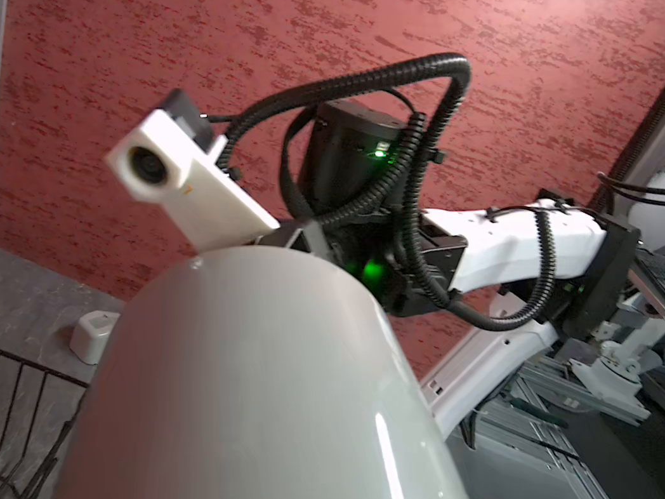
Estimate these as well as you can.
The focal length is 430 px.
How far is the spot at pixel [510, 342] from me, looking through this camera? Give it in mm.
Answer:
491 mm.
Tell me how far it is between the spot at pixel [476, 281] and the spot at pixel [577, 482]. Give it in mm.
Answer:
It comes to 742 mm.
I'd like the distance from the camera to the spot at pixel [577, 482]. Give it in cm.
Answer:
About 90.8 cm from the camera.
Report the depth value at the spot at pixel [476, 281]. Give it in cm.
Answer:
It's 38.6 cm away.
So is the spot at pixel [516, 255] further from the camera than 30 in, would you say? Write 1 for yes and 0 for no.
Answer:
0
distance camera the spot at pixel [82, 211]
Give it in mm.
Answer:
Roughly 739 mm.
